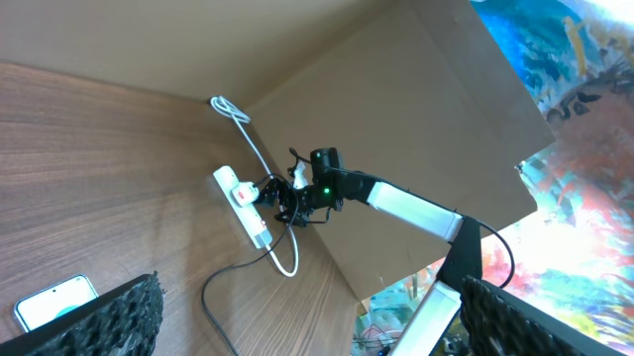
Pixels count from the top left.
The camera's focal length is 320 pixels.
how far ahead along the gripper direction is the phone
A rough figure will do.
~0.15 m.

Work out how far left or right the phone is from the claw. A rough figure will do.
0.26 m to the left.

